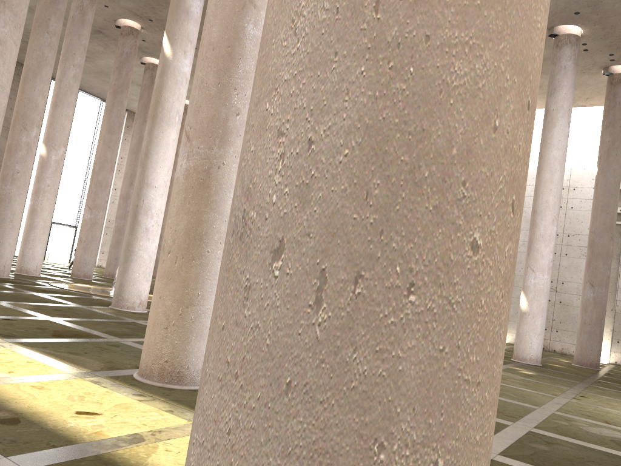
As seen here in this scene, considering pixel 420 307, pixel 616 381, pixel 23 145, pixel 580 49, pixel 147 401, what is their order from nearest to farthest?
pixel 420 307, pixel 147 401, pixel 616 381, pixel 23 145, pixel 580 49

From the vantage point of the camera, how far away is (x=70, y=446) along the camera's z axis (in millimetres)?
3682

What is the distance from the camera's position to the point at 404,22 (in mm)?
1184

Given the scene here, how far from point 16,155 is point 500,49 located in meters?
17.4

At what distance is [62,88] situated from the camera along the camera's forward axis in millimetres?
18791

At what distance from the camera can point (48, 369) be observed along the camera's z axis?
5.71m

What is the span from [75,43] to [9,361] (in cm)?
1624

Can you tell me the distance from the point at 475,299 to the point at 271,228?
48 centimetres

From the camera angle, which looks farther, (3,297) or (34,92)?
(34,92)

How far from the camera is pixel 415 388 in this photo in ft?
3.70

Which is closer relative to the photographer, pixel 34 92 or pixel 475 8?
pixel 475 8

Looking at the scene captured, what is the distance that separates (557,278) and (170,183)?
2079 centimetres

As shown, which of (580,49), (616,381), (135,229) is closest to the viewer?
(135,229)

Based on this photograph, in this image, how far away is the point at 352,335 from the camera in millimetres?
1125

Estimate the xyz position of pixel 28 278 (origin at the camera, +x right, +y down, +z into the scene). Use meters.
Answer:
(-8.99, 1.44, 17.16)

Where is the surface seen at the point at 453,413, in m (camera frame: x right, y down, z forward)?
(0.31, 0.39, 1.17)

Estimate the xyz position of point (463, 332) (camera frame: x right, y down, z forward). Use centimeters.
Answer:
(34, 22, 118)

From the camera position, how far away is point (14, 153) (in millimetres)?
15895

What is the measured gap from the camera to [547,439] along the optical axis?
6297mm

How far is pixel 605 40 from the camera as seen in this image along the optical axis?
56.8ft

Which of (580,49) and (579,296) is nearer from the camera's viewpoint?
(580,49)

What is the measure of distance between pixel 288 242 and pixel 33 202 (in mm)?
19720

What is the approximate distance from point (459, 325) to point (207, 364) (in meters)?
0.62
